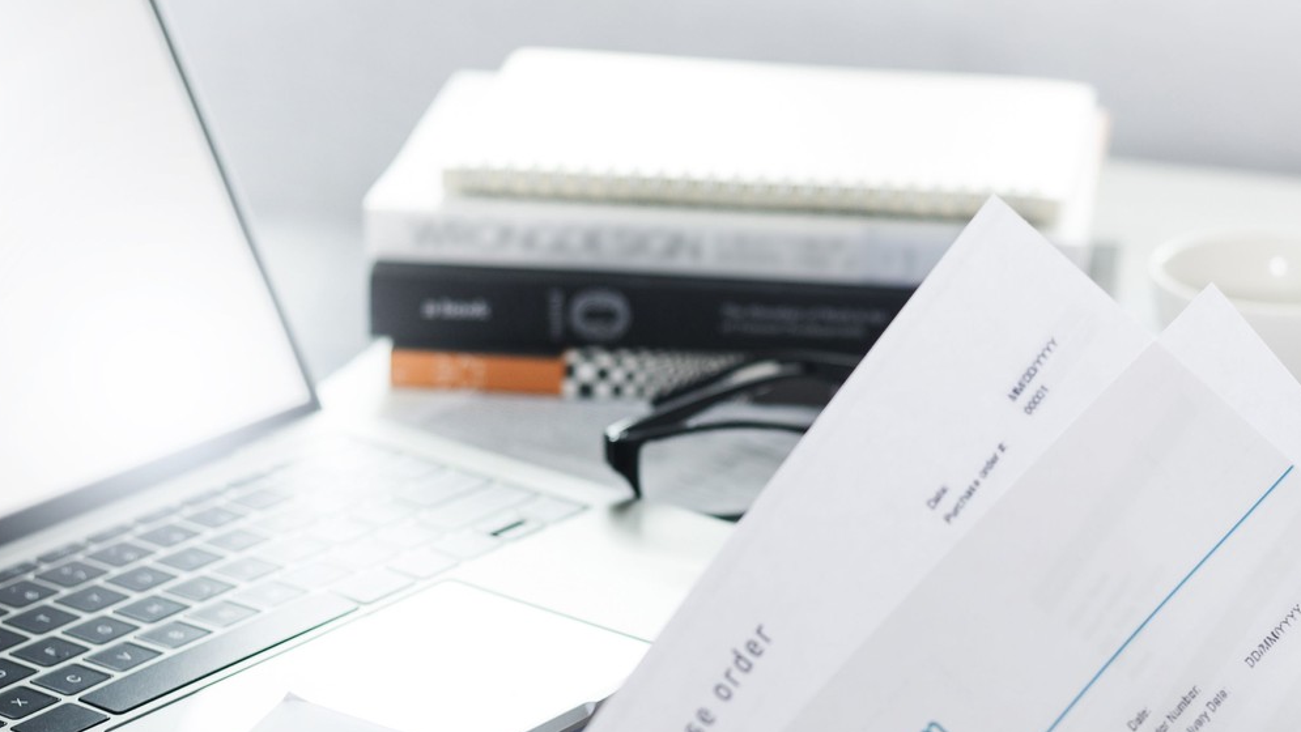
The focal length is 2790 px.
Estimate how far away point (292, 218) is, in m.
1.140
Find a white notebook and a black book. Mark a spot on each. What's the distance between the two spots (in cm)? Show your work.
White notebook: pixel (778, 135), depth ~ 87.5 cm
Black book: pixel (615, 310), depth ~ 83.4 cm
Difference across the image ~ 7.6 cm
Depth difference = 87.5 - 83.4 = 4.1 cm
Straight-line distance = sqrt(difference across the image**2 + depth difference**2) = sqrt(7.6**2 + 4.1**2) = 8.6 cm
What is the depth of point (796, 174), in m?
0.839
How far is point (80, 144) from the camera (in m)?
0.773
